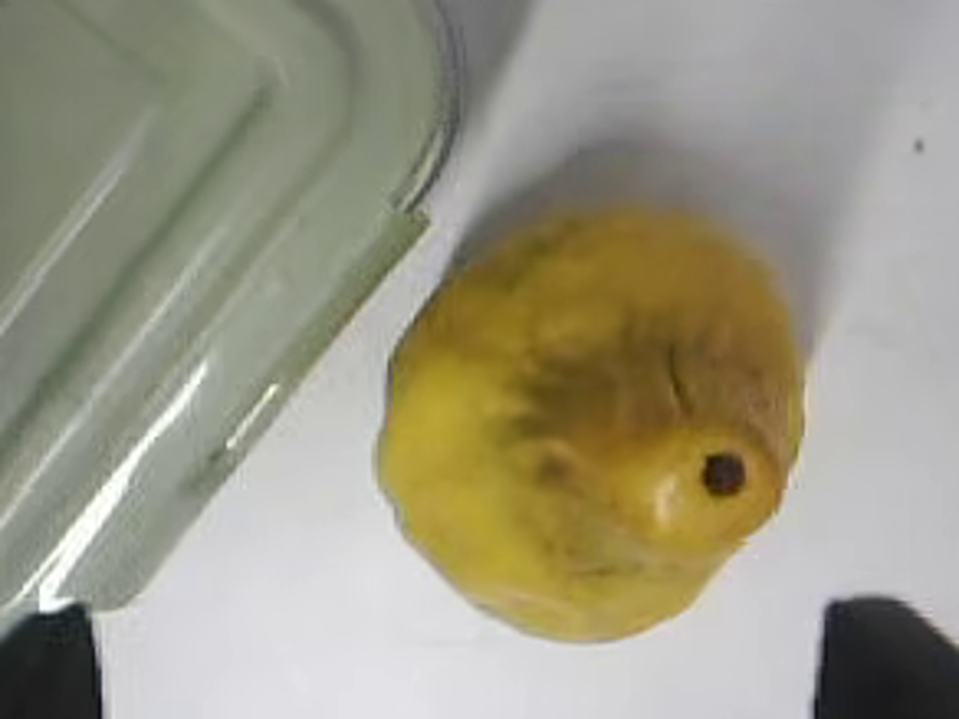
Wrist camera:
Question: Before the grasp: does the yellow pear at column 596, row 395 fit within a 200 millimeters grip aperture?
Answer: yes

